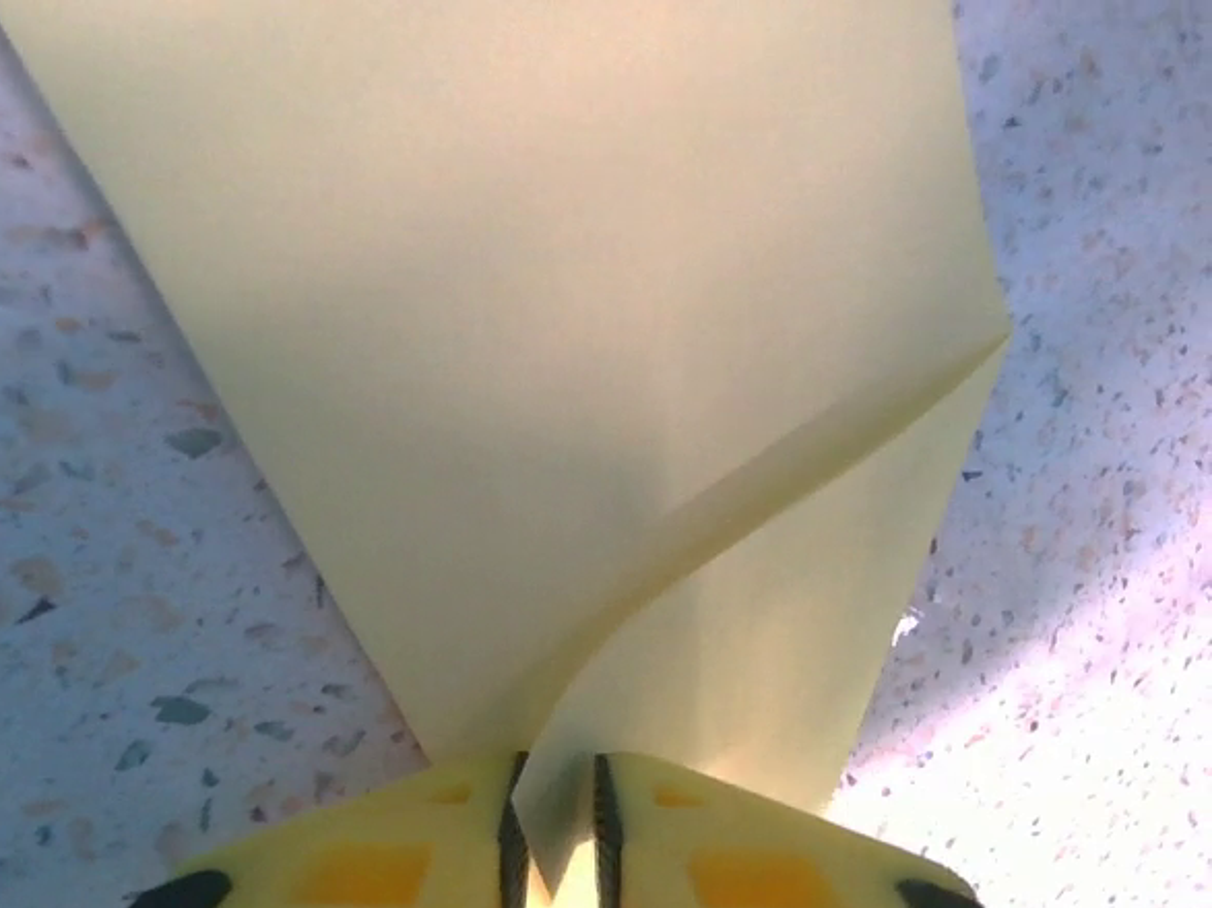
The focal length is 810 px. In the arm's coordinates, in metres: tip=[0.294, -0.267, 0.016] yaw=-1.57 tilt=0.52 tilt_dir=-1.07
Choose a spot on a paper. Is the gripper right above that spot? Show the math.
Paper: pixel (589, 314)
Spot straight below the gripper: (559, 786)
Offset right in the image ≈ 0.004 m
Offset up in the image ≈ 0.054 m
Image right, in the arm's axes = (cos(yaw), sin(yaw)) = (cos(-1.57), sin(-1.57)) = (0.001, -1.000)
Image up, in the arm's axes = (-sin(yaw), cos(yaw)) = (1.000, 0.001)
Move = offset right × image right + offset up × image up = 0.004 × (0.001, -1.000) + 0.054 × (1.000, 0.001) = (0.054, -0.004) m
New position = tip + move = (0.294, -0.267) + (0.054, -0.004) = (0.348, -0.271) m
Distance to move = √(0.054² + (-0.004)²) = 0.054 m
Lined up (within 0.02 m)? 0.054 ≥ 0.02, so no
